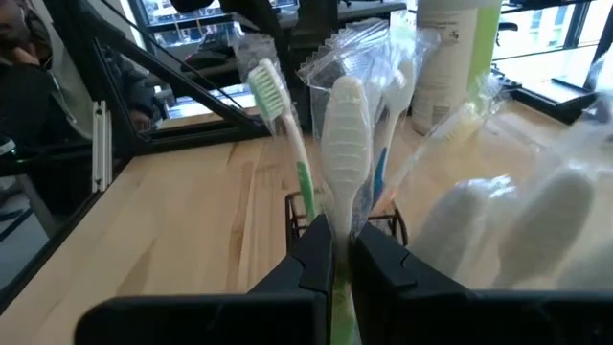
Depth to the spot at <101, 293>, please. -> 30.0 cm or so.
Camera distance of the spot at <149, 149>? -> About 56.1 cm.
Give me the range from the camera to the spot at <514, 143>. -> Approximately 45.3 cm.
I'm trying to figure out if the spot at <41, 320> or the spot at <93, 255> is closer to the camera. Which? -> Pretty sure it's the spot at <41, 320>.
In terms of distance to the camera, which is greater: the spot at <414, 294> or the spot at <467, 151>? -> It would be the spot at <467, 151>.
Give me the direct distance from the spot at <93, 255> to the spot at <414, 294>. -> approx 40.2 cm
